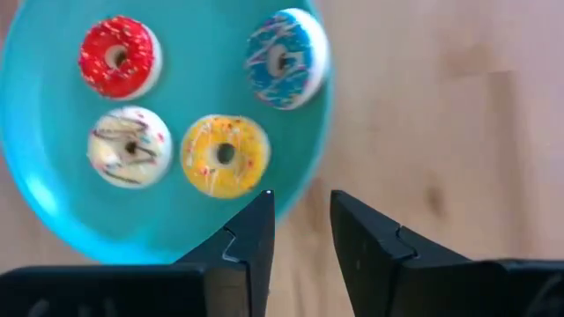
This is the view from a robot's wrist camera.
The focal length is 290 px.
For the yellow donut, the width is 4.9 cm.
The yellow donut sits 15.7 cm from the camera.
